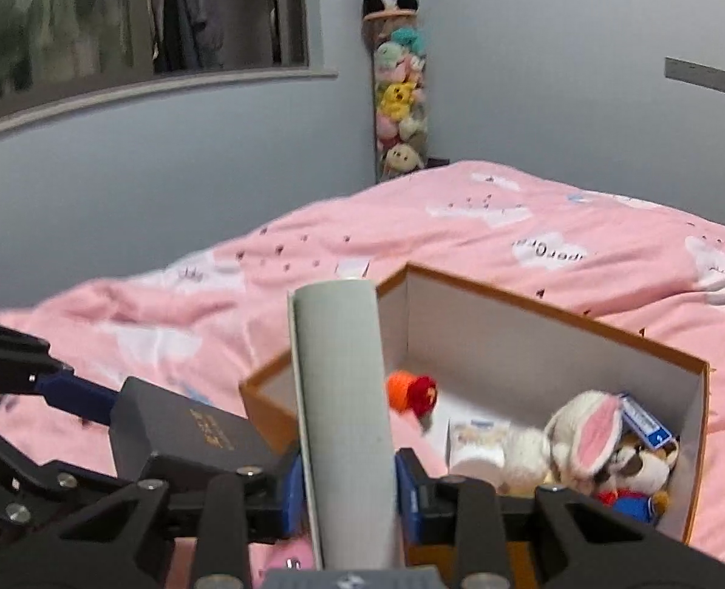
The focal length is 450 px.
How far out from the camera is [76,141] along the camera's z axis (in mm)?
1170

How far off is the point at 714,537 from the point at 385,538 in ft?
0.87

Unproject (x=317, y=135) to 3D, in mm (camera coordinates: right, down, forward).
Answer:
(-206, -747, 2025)

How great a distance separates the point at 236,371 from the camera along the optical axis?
1.309 feet

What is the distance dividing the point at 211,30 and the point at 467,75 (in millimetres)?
1414

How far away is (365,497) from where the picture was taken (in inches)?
4.62

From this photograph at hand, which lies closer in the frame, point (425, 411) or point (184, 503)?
point (184, 503)

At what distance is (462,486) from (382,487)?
32 millimetres

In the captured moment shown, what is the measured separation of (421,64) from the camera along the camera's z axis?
2.08m

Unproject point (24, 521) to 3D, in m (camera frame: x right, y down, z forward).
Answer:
(-0.089, 0.056, 0.082)

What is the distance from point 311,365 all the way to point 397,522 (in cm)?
5.2

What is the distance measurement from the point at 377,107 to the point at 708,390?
87.84 inches

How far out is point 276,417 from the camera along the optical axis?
0.933 feet

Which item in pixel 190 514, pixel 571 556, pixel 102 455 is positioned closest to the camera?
pixel 571 556

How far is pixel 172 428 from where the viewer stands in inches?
6.39

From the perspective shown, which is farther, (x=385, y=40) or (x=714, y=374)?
(x=385, y=40)

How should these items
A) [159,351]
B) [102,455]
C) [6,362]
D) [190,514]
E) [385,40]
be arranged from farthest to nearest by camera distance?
[385,40]
[159,351]
[102,455]
[6,362]
[190,514]

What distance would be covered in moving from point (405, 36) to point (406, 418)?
7.086ft

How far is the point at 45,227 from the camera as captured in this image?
115.6 centimetres

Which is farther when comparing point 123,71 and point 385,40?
point 385,40

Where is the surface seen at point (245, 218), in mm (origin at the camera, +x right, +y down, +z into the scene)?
(-479, -319, 1823)

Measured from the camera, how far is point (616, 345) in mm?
334

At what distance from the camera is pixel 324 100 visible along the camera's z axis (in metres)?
2.00
